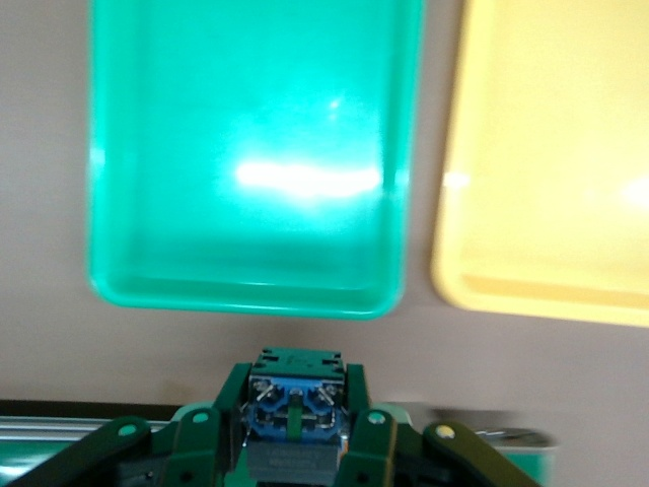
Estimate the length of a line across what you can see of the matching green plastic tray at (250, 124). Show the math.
True span ≈ 25.0 cm
Edge pixels: (90, 153), (409, 159)
Span in pixels = √((409 - 90)² + (159 - 153)²) = 319 px
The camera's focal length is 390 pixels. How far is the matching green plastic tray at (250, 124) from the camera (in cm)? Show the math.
Depth = focal length × true span / span in pixels = 390 × 25.0 / 319 = 30.6 cm
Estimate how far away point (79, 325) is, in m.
0.340
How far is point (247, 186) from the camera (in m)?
0.333
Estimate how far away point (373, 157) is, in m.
0.334
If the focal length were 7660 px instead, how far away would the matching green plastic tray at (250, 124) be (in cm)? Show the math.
Depth = focal length × true span / span in pixels = 7660 × 25.0 / 319 = 600.3 cm
